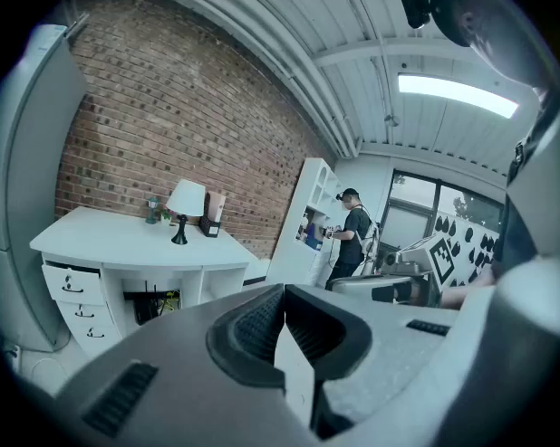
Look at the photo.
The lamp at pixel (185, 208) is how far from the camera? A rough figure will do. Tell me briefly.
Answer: Somewhere near 60 cm.
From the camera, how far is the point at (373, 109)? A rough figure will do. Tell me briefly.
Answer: Its depth is about 133 cm.
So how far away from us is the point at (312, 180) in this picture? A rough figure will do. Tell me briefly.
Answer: Roughly 166 cm from the viewpoint.
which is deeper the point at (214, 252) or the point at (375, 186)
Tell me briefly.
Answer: The point at (375, 186) sits farther back.
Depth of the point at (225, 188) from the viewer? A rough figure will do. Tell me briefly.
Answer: 117 cm from the camera.
